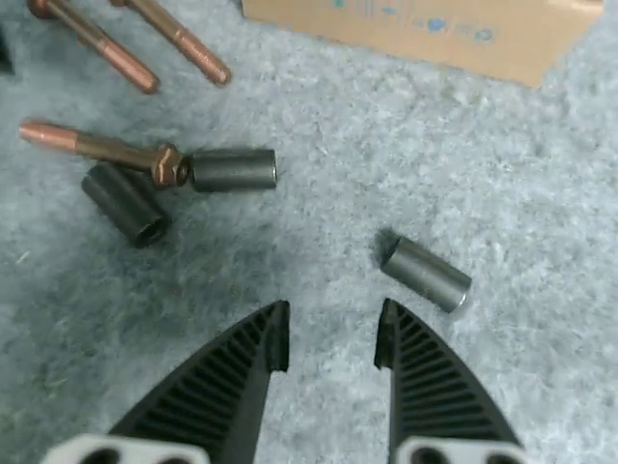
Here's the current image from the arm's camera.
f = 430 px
(1) Are the camera and the sleeve at (233, 169) separated by more than 0.1 metres?
Solution: yes
(2) Let me know the depth of the bolt at (97, 147). Use meters.
Solution: 0.186 metres
(3) Can you tell how far the point at (379, 78) is from the camera? Use meters.
Solution: 0.216 metres
(4) Distance from camera to the point at (446, 203) minus distance to the point at (155, 446): what is it? Use meters.
Solution: 0.128 metres
